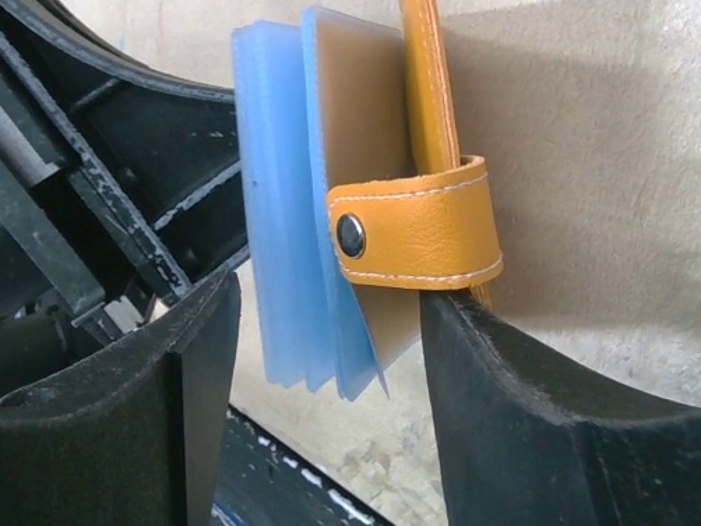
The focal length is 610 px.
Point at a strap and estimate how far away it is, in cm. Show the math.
Position in the image: (412, 222)
Edges: (334, 245), (493, 217)
Span in the image = √((493 - 334)² + (245 - 217)²) = 161 px
True span ≈ 3.2 cm
Distance from the camera = focal length · true span / span in the image = 610 · 3.2 / 161 = 12.1 cm
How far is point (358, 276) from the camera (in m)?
0.125
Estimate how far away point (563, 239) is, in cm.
16.7
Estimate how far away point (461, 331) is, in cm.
10.6
